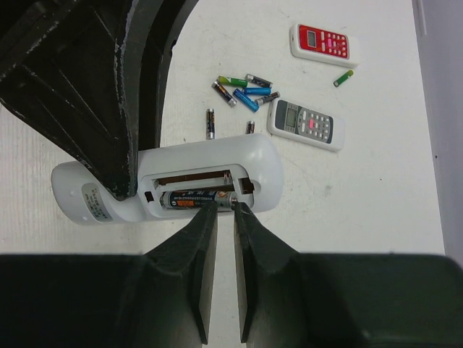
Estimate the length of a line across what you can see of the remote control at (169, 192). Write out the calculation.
Actual size ≈ 4.2 cm
Edges: (163, 147), (173, 219)
Size in pixels = √((173 − 163)² + (219 − 147)²) = 73 px
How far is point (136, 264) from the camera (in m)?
0.03
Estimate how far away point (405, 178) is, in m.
0.51
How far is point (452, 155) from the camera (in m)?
0.55
